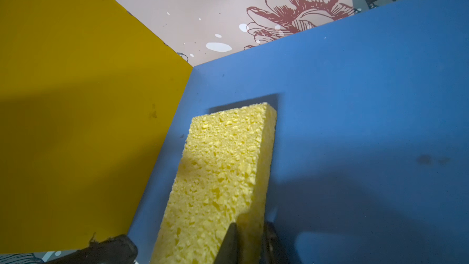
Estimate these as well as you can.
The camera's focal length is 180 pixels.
- the yellow sponge at (x=218, y=194) left/right of gripper: left
